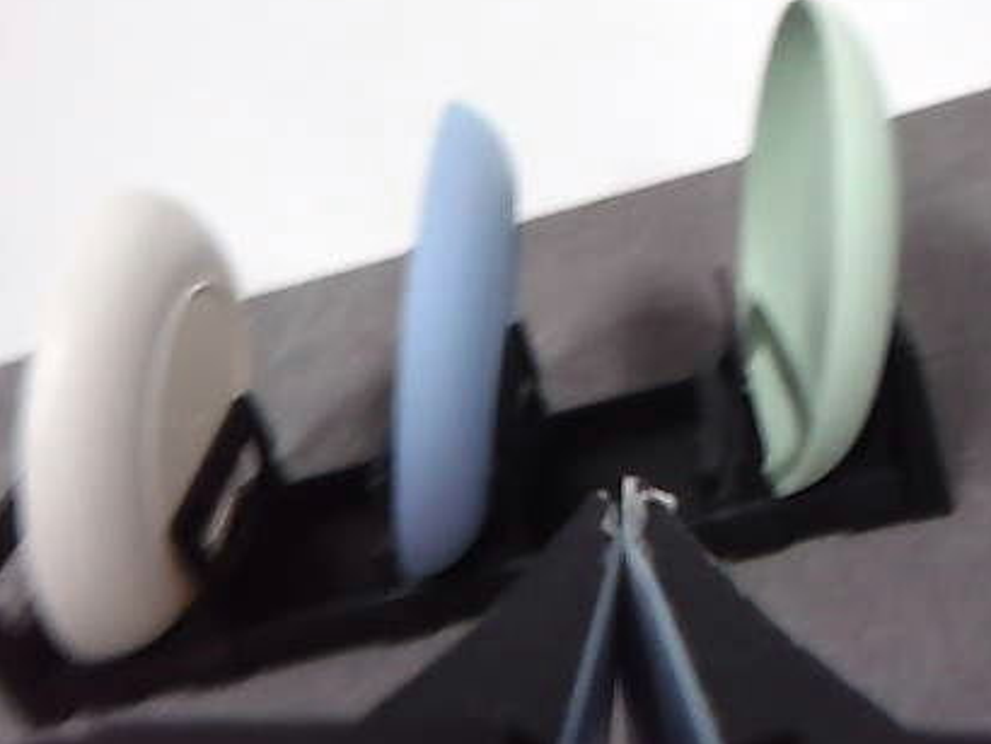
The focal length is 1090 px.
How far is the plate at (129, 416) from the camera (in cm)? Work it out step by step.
Physical size: about 17.7 cm
Edges: (68, 653), (180, 203)
Size in the image = sqrt((180 - 68)^2 + (653 - 203)^2) = 464 px
Distance = focal length * physical size / size in the image = 1090 * 17.7 / 464 = 41.6 cm
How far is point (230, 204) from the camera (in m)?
0.79
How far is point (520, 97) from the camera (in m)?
0.77
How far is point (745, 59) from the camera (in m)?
0.76
